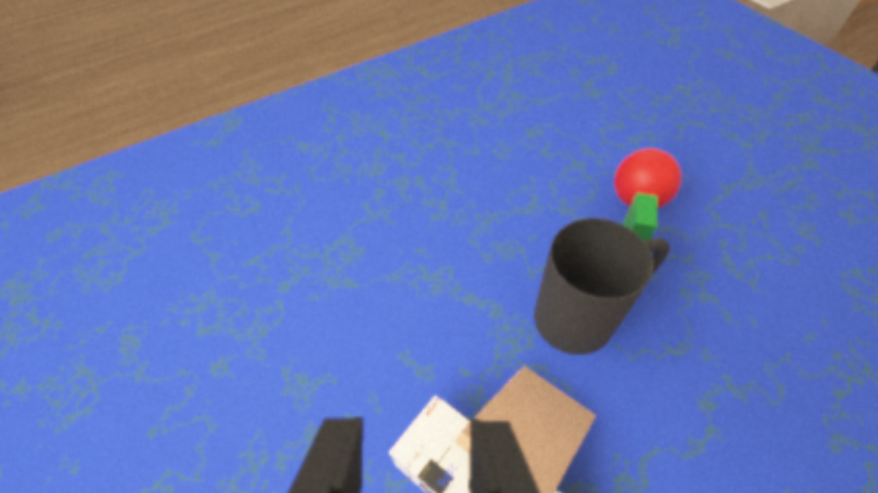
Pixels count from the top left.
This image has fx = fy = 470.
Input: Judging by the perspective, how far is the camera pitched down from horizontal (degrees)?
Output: 54 deg
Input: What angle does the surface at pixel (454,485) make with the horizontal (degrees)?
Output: 0 deg
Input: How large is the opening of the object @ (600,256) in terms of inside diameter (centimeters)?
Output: 7cm
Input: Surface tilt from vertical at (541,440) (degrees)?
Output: 57 deg
